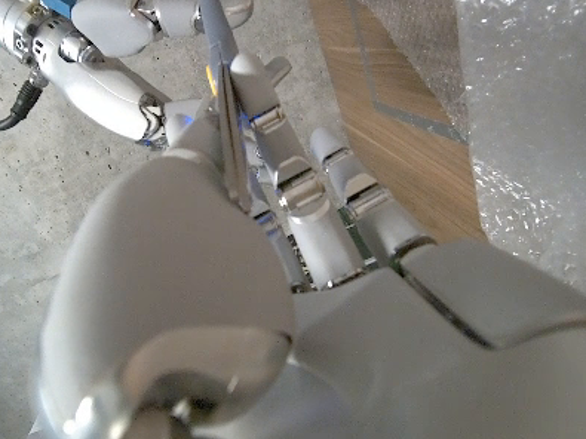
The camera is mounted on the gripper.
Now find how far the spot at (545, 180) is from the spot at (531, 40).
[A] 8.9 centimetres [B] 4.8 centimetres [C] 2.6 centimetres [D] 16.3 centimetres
A

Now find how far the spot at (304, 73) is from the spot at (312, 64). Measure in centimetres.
2.3 centimetres

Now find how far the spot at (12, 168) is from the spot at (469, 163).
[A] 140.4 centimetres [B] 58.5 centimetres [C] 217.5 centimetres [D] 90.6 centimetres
D

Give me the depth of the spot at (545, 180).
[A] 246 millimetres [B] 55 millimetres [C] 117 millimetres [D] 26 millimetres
A

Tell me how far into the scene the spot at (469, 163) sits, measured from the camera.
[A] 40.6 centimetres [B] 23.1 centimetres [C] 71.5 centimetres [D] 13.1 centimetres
A

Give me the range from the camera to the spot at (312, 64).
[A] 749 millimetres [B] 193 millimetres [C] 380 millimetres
A

